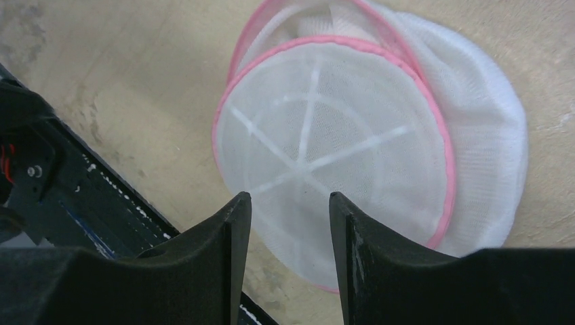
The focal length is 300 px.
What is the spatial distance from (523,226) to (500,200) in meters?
0.043

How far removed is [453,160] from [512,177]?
0.029m

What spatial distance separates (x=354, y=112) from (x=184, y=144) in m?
0.155

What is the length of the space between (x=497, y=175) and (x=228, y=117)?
0.522 feet

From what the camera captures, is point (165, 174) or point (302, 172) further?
point (165, 174)

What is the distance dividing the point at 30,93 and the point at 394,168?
0.174m

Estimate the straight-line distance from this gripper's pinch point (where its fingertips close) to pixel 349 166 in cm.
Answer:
4.0

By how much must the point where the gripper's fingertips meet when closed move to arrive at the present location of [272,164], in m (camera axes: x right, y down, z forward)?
(-0.011, -0.017, 0.035)

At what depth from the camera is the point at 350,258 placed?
9.6cm

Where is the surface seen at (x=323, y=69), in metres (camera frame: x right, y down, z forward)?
(0.018, -0.058, 0.172)

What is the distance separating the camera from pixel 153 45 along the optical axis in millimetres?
255

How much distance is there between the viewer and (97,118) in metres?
0.286

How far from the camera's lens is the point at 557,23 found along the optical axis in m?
0.158

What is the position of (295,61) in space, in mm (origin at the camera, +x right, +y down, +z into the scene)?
(1, -64, 179)

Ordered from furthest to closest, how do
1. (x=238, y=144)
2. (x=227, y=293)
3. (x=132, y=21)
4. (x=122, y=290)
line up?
(x=132, y=21) > (x=238, y=144) > (x=227, y=293) > (x=122, y=290)

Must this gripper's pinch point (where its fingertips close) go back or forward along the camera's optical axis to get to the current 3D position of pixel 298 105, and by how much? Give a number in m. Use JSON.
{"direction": "forward", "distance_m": 0.026}

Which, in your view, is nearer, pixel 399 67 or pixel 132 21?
pixel 399 67

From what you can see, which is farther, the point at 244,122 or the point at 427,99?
the point at 244,122

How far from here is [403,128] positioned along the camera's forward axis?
0.498 ft

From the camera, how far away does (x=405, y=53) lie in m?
0.160

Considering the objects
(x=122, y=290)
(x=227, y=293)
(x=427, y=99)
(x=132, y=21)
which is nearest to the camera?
(x=122, y=290)

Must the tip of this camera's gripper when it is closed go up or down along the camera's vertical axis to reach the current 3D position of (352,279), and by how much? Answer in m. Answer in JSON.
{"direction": "down", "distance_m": 0.021}

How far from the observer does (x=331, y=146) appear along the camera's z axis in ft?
0.552

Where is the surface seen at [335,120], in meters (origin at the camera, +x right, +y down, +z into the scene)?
(0.024, -0.026, 0.165)

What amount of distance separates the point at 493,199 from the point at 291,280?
0.485 feet

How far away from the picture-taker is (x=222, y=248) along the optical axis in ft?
0.292

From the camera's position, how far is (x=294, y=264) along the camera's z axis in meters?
0.190
